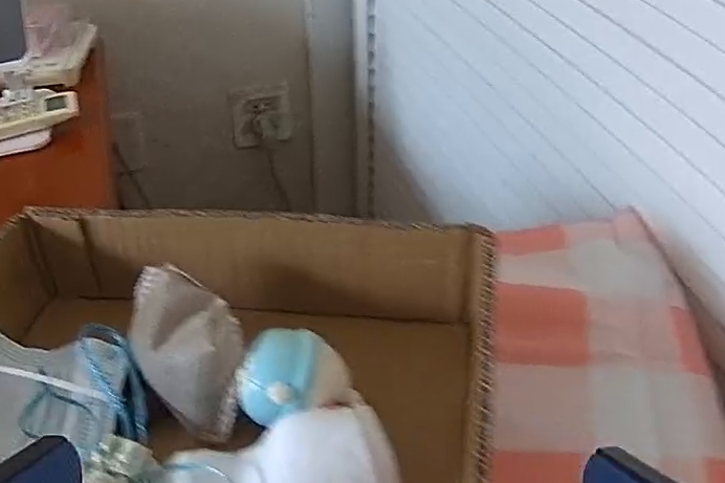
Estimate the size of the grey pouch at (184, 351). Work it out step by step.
Real span ~ 6.5 cm
Edge pixels: (176, 418), (193, 279)
Span in pixels = sqrt((193 - 176)**2 + (418 - 279)**2) = 140 px
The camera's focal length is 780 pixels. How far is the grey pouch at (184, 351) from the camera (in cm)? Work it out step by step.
Depth = focal length * real span / span in pixels = 780 * 6.5 / 140 = 36.2 cm
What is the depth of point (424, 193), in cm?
91.0
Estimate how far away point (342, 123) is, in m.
1.098
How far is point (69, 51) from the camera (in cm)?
80.0
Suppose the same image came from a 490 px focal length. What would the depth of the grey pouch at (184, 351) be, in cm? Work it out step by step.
Depth = focal length * real span / span in pixels = 490 * 6.5 / 140 = 22.8 cm
